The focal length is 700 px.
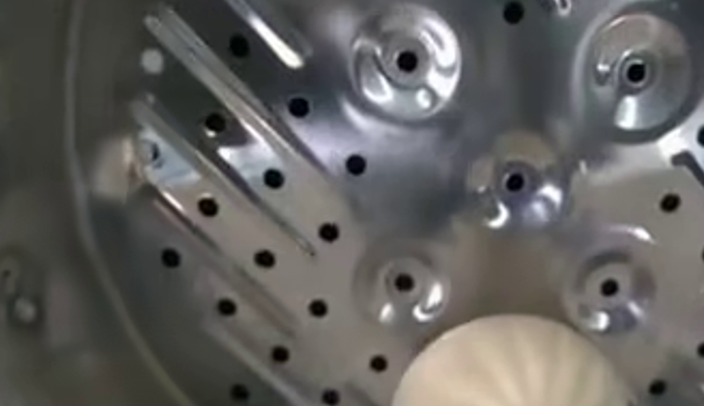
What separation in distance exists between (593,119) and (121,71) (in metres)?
0.149

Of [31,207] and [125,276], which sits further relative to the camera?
[125,276]

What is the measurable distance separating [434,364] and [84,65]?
14.1 centimetres

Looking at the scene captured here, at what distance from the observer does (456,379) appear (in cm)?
22.3

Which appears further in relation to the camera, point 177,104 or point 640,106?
point 177,104

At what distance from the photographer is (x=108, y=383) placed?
0.782 feet

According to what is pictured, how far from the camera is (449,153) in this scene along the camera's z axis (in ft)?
0.752

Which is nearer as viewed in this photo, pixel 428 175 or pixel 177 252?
pixel 428 175

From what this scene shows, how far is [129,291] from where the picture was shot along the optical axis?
9.92 inches

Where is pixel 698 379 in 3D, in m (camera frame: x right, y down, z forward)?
(0.127, 0.064, 0.237)

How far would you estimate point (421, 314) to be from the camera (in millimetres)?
245

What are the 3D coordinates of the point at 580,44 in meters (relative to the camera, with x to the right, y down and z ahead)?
(0.071, -0.049, 0.215)

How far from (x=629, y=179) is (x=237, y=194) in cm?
13.1

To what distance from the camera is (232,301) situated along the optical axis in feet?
0.845

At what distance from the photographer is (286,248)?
248mm

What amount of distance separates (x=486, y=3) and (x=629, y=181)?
0.241 feet

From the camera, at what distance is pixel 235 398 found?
264 mm

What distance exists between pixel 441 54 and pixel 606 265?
90 mm

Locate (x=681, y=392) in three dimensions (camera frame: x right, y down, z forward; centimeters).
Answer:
(12.2, 7.0, 23.9)

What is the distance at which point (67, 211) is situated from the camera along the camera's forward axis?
9.29 inches

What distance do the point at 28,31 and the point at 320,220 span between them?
0.096 metres
